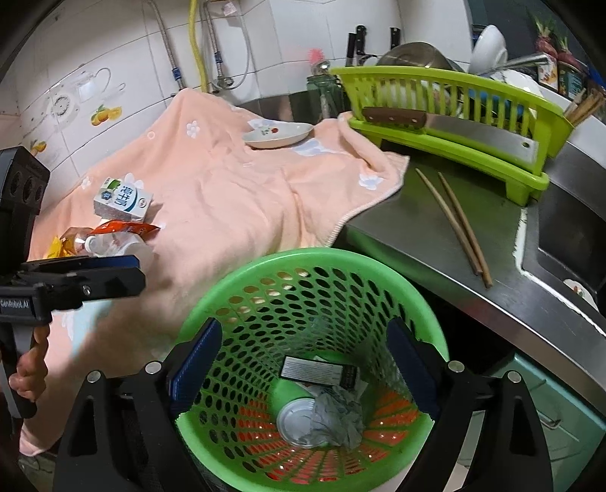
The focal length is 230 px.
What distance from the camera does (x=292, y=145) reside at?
50.2 cm

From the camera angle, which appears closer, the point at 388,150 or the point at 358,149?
the point at 358,149

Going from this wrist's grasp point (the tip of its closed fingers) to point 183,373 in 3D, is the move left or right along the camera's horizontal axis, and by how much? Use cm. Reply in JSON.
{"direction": "left", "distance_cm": 4.4}

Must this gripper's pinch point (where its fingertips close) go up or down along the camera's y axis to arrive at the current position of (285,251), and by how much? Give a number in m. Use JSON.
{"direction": "up", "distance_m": 0.044}

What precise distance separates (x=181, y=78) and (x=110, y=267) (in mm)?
648

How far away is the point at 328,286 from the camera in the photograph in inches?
11.95

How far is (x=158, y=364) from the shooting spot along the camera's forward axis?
69mm

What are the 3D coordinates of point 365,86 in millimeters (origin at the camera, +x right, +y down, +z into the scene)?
(113, -306, 323)

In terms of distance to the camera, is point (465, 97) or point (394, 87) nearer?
point (465, 97)

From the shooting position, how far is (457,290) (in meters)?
0.18

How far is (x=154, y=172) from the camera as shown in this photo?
51.4 centimetres

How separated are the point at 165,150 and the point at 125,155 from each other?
129mm

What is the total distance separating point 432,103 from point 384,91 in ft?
0.29

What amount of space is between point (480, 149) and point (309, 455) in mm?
508

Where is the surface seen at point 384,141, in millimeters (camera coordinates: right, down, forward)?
(163, -230, 402)

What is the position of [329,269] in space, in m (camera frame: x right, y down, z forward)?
(0.034, 0.014, 0.284)

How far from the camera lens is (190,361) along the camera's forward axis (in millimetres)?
76

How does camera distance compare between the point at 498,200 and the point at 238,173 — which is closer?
the point at 498,200

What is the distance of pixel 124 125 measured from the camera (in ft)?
1.42

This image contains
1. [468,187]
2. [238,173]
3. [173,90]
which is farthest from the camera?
[173,90]

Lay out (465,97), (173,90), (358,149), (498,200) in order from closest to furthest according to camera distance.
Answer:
(465,97) < (498,200) < (358,149) < (173,90)

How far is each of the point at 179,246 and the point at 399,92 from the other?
1.345 ft

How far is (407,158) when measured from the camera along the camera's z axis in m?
0.36

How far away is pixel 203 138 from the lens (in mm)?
508

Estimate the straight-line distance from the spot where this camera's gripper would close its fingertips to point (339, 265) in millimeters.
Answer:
154

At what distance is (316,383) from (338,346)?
0.254ft

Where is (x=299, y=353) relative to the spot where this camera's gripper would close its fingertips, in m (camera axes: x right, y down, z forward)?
(-0.006, 0.135, 0.263)
